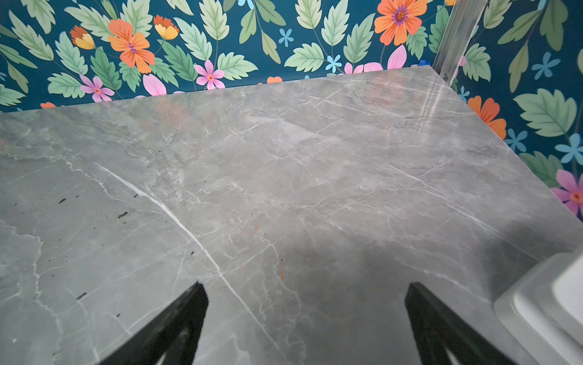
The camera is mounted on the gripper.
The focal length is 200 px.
Between the spot at pixel (531, 287) and the white container near (543, 304), the distance is 1.2 cm.
The spot at pixel (297, 147) sits 27.5 cm from the camera.
The white container near (543, 304) appears at a camera distance of 12.6 cm.
As far as I can tell, the spot at pixel (169, 43) is 38.0 cm from the camera.
